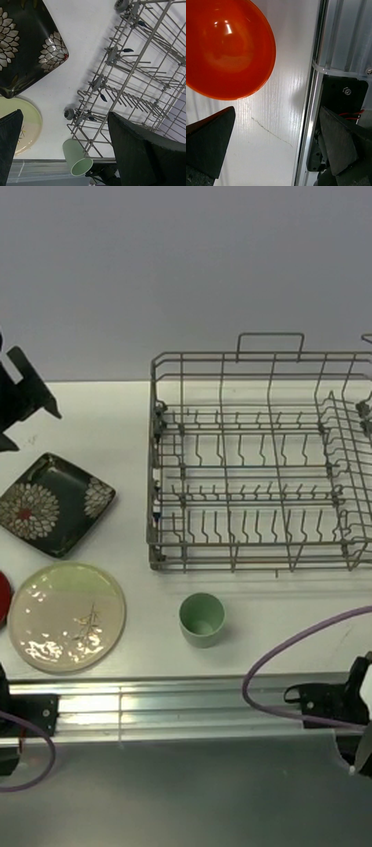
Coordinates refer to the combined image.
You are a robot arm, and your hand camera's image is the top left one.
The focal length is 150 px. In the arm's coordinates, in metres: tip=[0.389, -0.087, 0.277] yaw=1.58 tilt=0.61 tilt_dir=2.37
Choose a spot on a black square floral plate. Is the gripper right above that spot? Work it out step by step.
Black square floral plate: pixel (0, 43)
Spot straight below the gripper: (20, 58)
Error right in the picture ≈ -0.037 m
Error up in the picture ≈ 0.034 m
Picture right, in the arm's axes = (cos(yaw), sin(yaw)) = (cos(1.58), sin(1.58)) = (-0.009, 1.000)
Picture up, in the arm's axes = (-sin(yaw), cos(yaw)) = (-1.000, -0.009)
Move = error right × picture right + error up × picture up = -0.037 × (-0.009, 1.000) + 0.034 × (-1.000, -0.009) = (-0.034, -0.037) m
Target = tip + move = (0.389, -0.087) + (-0.034, -0.037) = (0.355, -0.124) m
Length of the move = √((-0.034)² + (-0.037)²) = 0.050 m
Lined up (within 0.02 m)? 0.050 ≥ 0.02, so no
